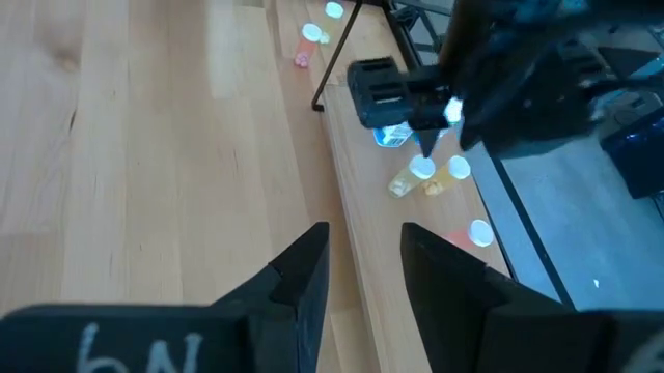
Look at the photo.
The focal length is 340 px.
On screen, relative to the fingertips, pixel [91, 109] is higher.
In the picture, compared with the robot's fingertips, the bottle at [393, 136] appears higher.
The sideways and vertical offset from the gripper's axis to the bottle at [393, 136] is 65 millimeters to the right and 32 millimeters down.
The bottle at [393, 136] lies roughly 312 millimeters from the fingertips.
